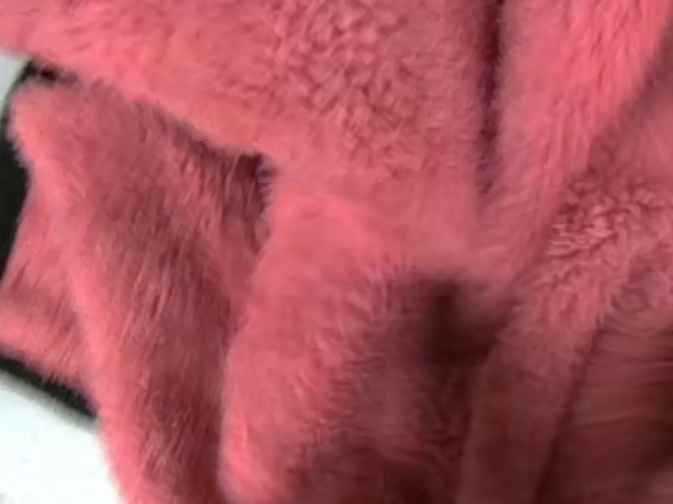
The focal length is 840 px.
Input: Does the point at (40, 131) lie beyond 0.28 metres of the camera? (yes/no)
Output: no
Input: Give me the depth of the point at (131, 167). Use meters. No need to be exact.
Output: 0.13 metres
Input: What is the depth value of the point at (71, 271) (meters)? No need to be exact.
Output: 0.13 metres
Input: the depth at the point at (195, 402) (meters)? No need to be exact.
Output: 0.13 metres
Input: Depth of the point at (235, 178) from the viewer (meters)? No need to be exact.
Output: 0.13 metres
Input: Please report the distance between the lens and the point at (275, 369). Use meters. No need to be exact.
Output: 0.11 metres
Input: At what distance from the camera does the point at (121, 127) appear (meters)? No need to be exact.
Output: 0.13 metres
